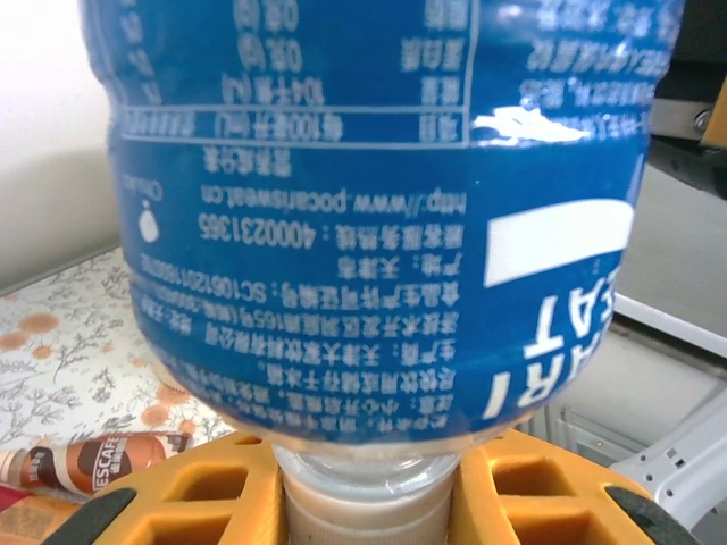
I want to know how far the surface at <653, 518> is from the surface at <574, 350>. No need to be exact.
0.02 m.
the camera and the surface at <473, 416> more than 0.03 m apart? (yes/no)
Yes.
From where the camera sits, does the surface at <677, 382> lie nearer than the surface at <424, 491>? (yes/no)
No.
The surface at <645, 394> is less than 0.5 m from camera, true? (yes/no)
No.
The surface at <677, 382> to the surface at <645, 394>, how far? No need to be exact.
0.05 m.
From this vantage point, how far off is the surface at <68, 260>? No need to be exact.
0.74 m.
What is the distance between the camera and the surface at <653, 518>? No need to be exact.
0.06 m.
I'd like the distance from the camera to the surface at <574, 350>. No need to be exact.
0.06 m.
